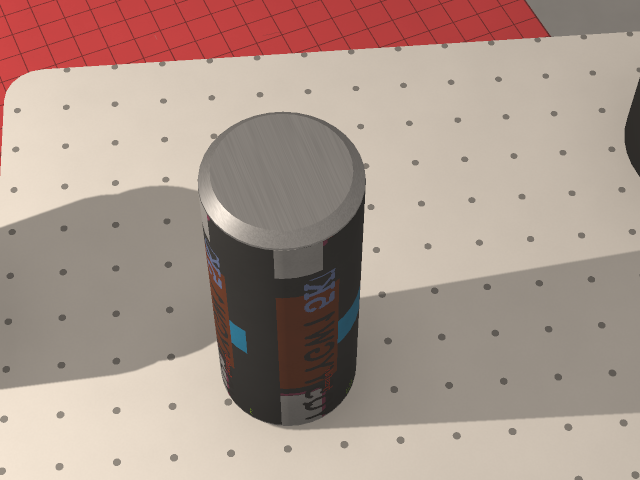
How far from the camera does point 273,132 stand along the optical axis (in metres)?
0.44

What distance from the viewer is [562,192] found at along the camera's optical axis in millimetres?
589

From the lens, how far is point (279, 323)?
458mm

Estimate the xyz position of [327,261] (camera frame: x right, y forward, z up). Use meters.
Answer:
(0.002, 0.433, -0.007)

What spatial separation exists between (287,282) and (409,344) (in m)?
0.12

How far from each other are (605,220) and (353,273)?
0.546 ft

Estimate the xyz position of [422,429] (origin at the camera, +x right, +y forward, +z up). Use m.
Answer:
(0.039, 0.529, -0.073)

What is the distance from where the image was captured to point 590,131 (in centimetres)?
60.7

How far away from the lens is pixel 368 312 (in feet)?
1.83

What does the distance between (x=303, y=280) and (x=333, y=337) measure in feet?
0.16

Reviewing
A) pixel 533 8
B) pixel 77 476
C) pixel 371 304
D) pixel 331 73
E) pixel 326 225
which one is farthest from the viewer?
pixel 533 8

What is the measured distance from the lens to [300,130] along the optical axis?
17.28 inches

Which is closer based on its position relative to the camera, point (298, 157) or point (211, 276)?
point (298, 157)

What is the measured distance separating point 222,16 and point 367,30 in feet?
0.23

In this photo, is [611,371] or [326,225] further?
[611,371]

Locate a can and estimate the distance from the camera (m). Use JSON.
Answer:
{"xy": [284, 263], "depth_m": 0.426}

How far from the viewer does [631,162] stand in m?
0.60

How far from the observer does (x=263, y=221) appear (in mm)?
420
